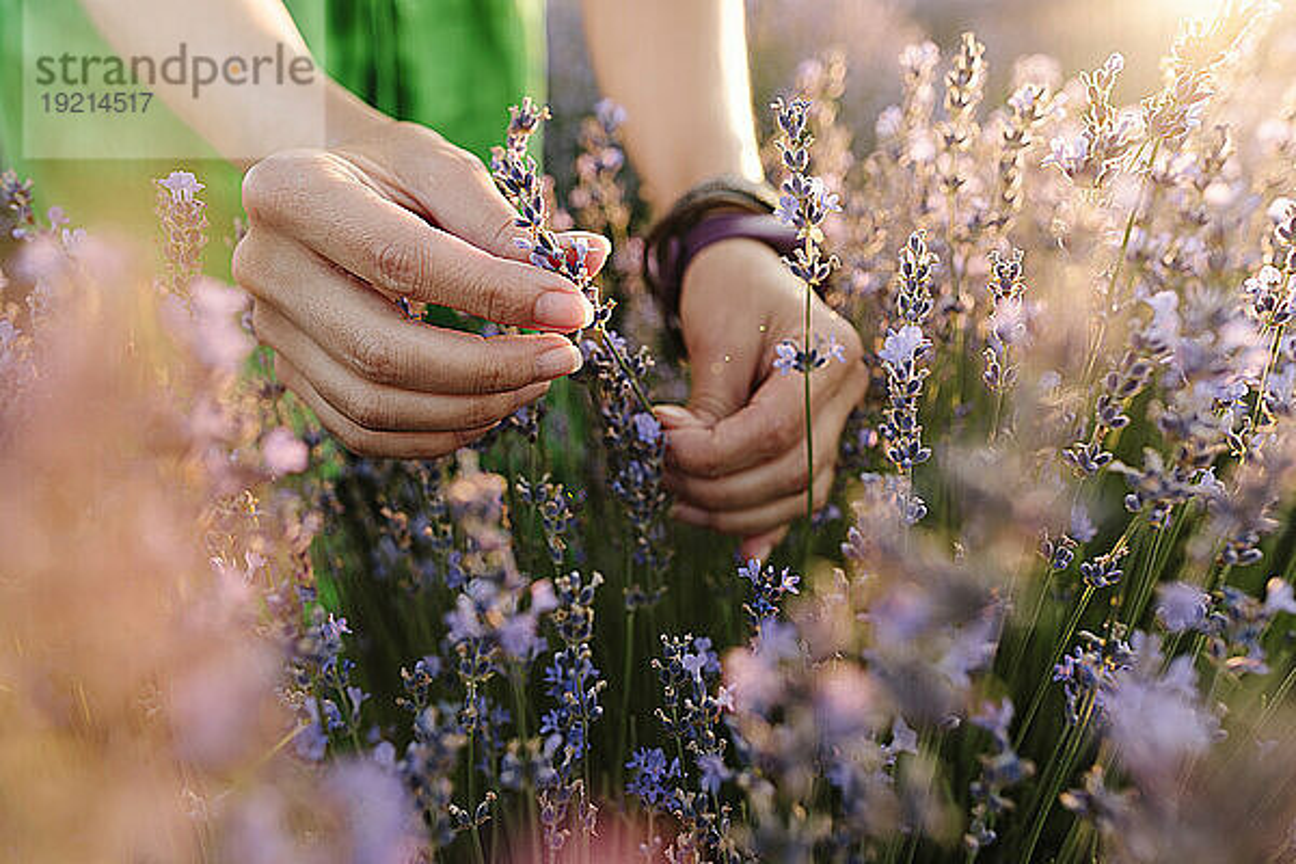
Based on the photo, the length of the purple bracelet is estimated at 2.4 inches.
